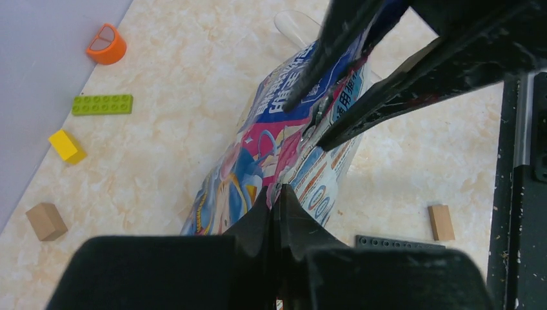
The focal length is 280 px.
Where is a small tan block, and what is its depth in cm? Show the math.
Location: (42, 216)
Opposite edges: (37, 205), (55, 238)
Size in the image = √((55 − 37)² + (238 − 205)²) = 38 px
True size ≈ 5.5 cm
Depth = focal length × true size ÷ size in the image = 280 × 5.5 ÷ 38 = 40.5 cm
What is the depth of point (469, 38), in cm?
7.9
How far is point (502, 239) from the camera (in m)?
0.41
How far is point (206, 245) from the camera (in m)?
0.03
